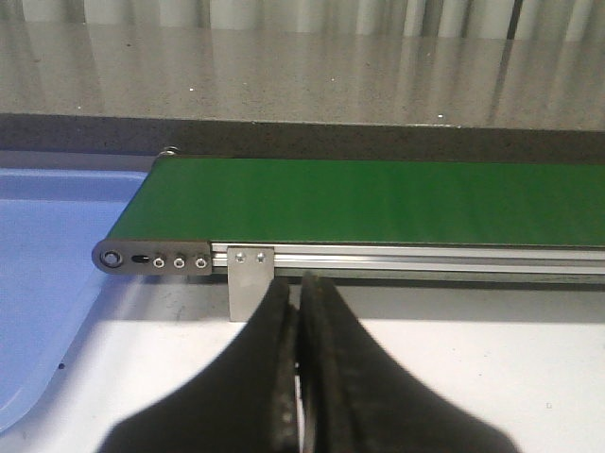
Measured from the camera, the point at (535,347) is 34.5 cm away.
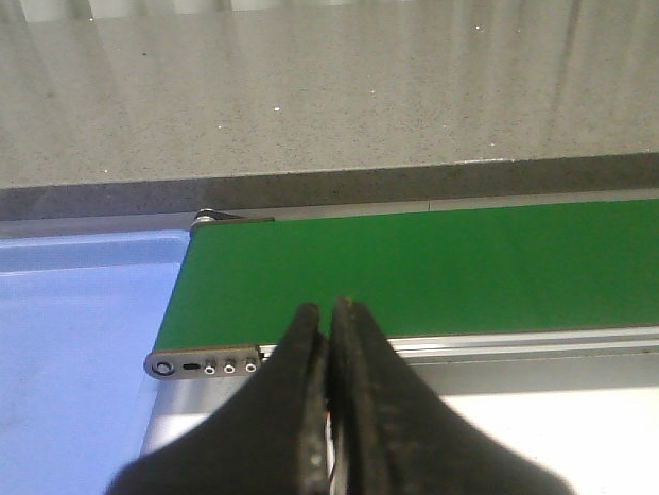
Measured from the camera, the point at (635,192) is 52.6 cm away.
